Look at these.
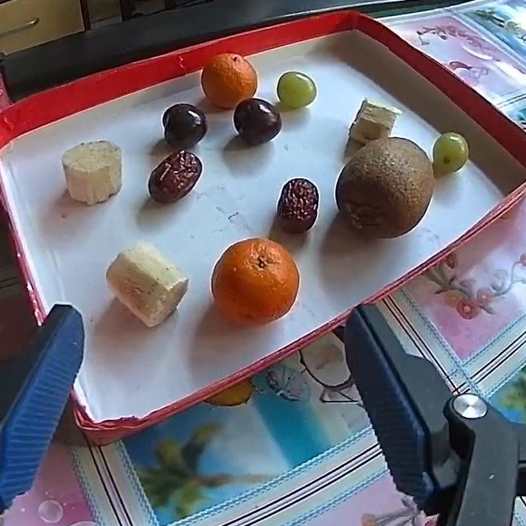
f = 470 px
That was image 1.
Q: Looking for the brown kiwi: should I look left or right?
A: Right
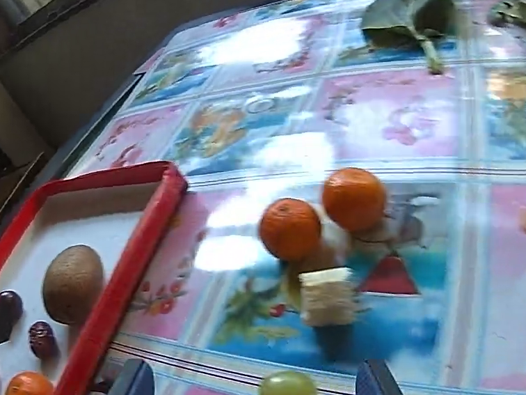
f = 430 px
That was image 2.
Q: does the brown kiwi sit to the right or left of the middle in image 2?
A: Left
